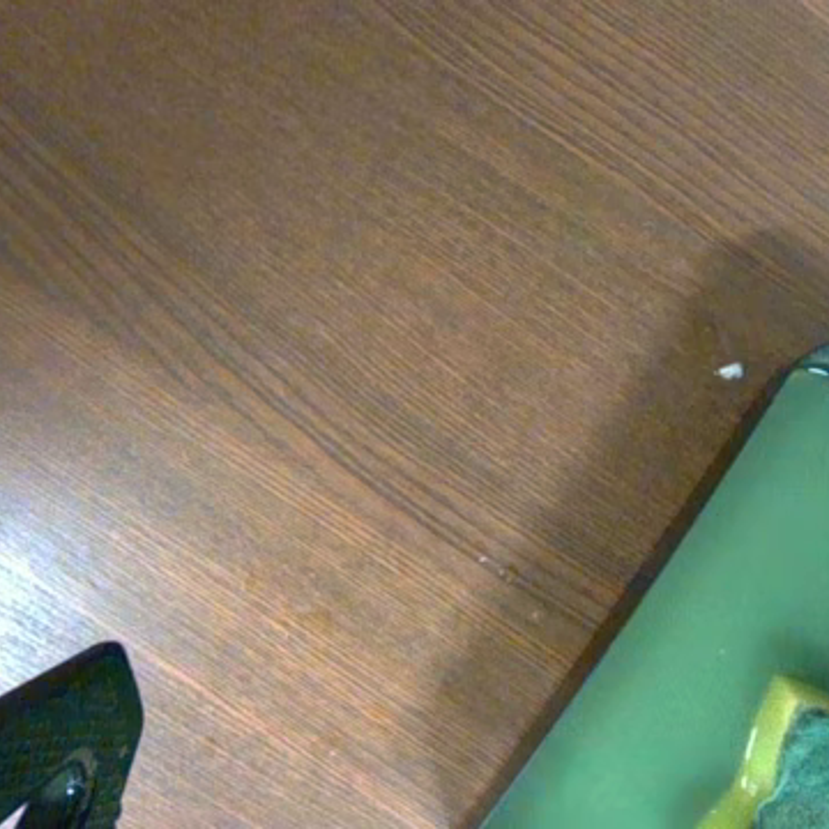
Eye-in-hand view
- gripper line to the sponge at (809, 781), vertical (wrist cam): Down: 18 centimeters.
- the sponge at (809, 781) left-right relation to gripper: Right.
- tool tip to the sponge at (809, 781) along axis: 12 centimeters.
